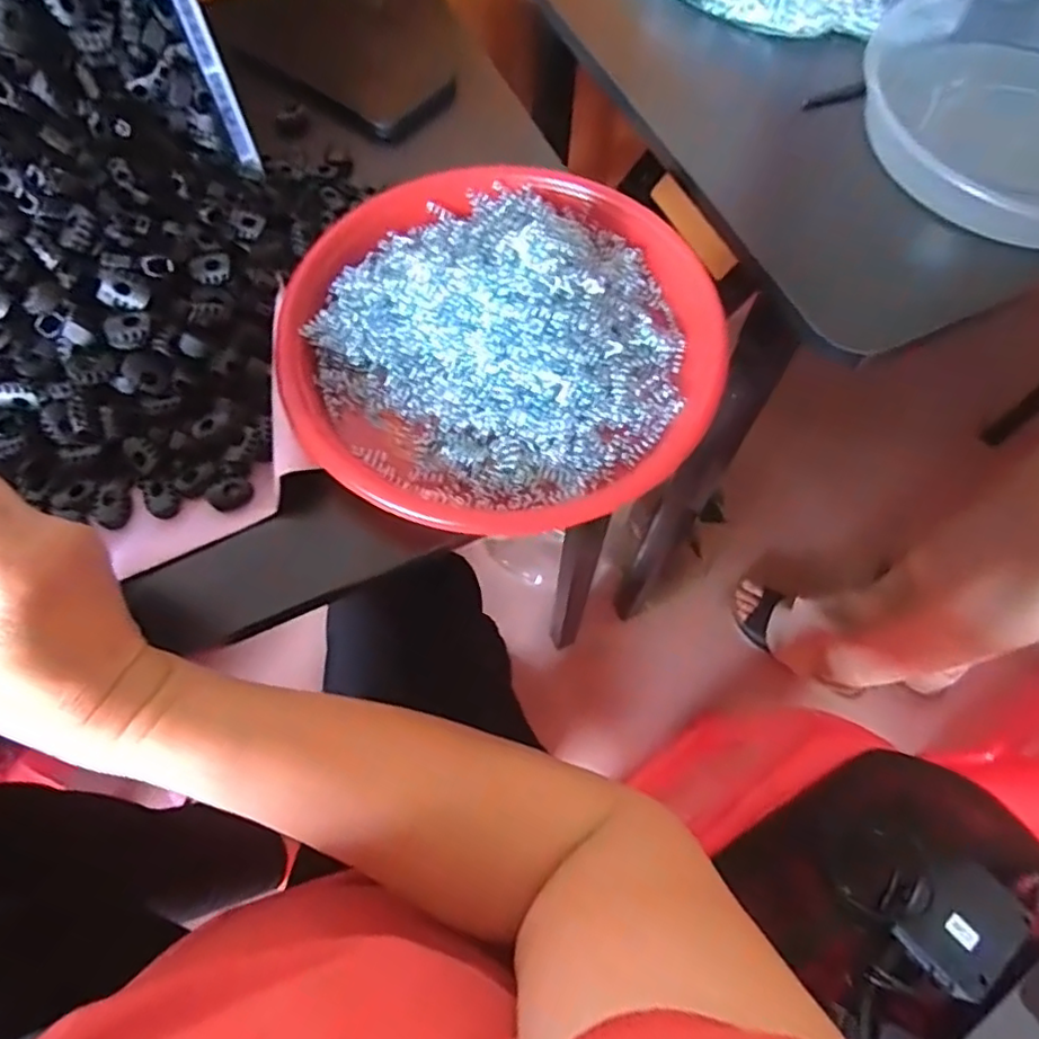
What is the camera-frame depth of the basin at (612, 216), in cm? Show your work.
Opposite edges: (274, 350), (729, 350)
Real span across the line of sight ~ 25.0 cm
Span in pixels = 729 - 274 = 455 px
Focal length ~ 690 px
Depth = focal length * real span / span in pixels = 690 * 25.0 / 455 = 37.9 cm
